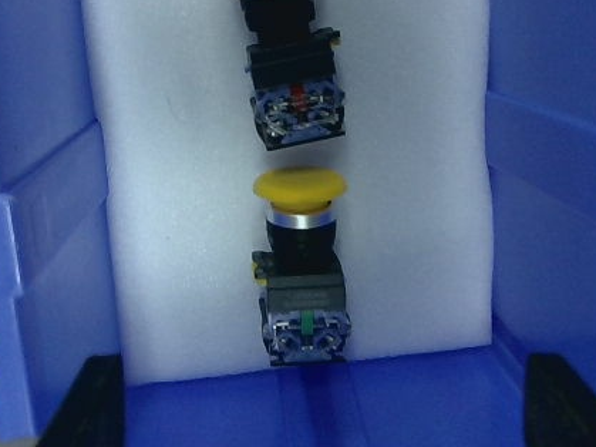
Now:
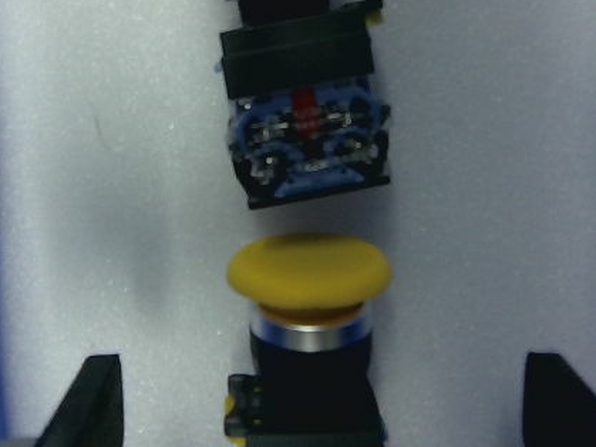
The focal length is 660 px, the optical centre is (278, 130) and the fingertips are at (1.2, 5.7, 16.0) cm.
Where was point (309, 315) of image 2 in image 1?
[300, 209]
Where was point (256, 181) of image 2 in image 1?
[270, 135]
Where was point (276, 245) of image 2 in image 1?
[280, 172]
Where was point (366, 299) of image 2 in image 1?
[333, 200]
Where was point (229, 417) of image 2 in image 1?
[257, 270]
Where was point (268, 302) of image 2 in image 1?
[277, 201]
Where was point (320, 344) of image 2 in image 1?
[307, 225]
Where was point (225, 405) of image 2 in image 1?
[252, 267]
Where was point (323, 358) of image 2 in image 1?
[309, 232]
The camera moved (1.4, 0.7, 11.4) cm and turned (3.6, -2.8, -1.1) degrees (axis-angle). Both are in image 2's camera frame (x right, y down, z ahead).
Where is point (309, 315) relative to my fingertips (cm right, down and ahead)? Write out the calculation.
Match in image 1: (300, 209)
Lens distortion: small
With the camera's turn undone = (300, 209) rotated by (-3.6, 2.8, 1.1) degrees = (331, 252)
Parallax in y = 252 - 315 = -63 px
Pixels from centre = 252 - 130 = 122 px
Depth = (focal length * move down - pixels from centre * move ahead) / parallax = (660 * 0.7 - 122 * 11.4) / (-63) = (462 - 1390.8) / (-63) = -928.8 / (-63) = 14.7 cm
Right of the camera = (x - centre x) * depth / focal length = (309 - 278) * 14.7 / 660 = 0.7 cm
Down from the camera = (y - centre y) * depth / focal length = (315 - 130) * 14.7 / 660 = 4.1 cm
Offset = (right, down, depth) - fingertips = (0.7, 4.1, 14.7) - (1.2, 5.7, 16.0) = (-0.5, -1.6, -1.3) cm
If I closed now, would that point be between the fingertips? maybe
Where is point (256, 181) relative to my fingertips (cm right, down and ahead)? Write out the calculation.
Match in image 1: (270, 135)
Lens distortion: small
With the camera's turn undone = (270, 135) rotated by (-3.6, 2.8, 1.1) degrees = (302, 177)
Parallax in x = 302 - 256 = 46 px
Pixels from centre = 302 - 278 = 24 px
Depth = (focal length * move right - pixels from centre * move ahead) / parallax = (660 * 1.4 - 24 * 11.4) / 46 = (924 - 273.6) / 46 = 650.4 / 46 = 14.1 cm
Right of the camera = (x - centre x) * depth / focal length = (256 - 278) * 14.1 / 660 = -0.5 cm
Down from the camera = (y - centre y) * depth / focal length = (181 - 130) * 14.1 / 660 = 1.1 cm
Offset = (right, down, depth) - fingertips = (-0.5, 1.1, 14.1) - (1.2, 5.7, 16.0) = (-1.7, -4.6, -1.9) cm
If I closed now, would that point be between the fingertips? no
